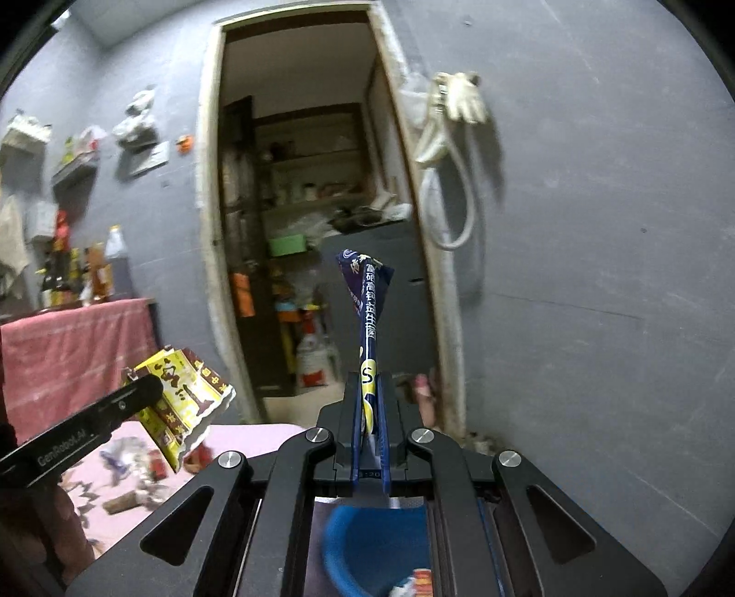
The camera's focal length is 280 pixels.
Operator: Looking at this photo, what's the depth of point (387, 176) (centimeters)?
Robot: 181.3 centimeters
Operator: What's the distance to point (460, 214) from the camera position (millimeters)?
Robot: 821 millimeters
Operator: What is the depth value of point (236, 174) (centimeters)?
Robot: 150.4 centimeters
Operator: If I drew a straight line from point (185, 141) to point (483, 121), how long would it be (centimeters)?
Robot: 92.2 centimeters
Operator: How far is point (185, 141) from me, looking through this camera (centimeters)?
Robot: 69.3 centimeters
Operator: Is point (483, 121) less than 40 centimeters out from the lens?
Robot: no
